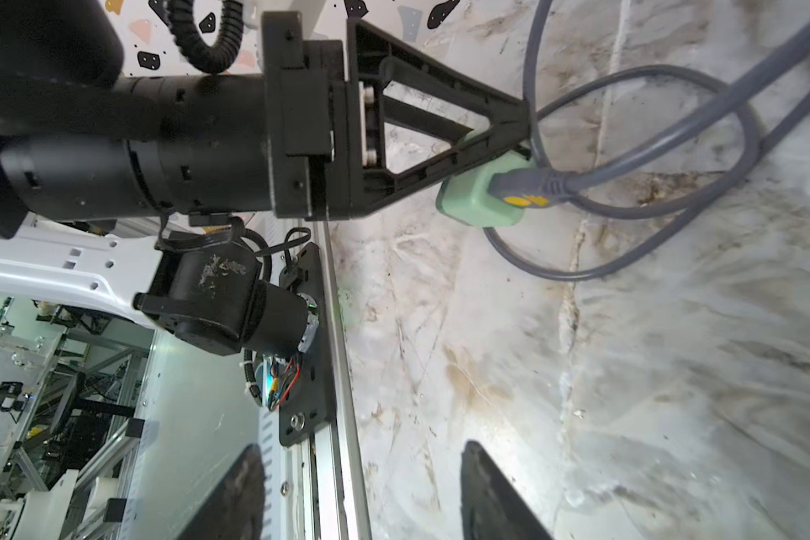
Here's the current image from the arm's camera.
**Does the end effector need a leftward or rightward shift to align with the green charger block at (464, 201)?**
right

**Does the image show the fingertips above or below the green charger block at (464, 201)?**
below

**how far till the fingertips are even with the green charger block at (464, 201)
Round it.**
9 cm

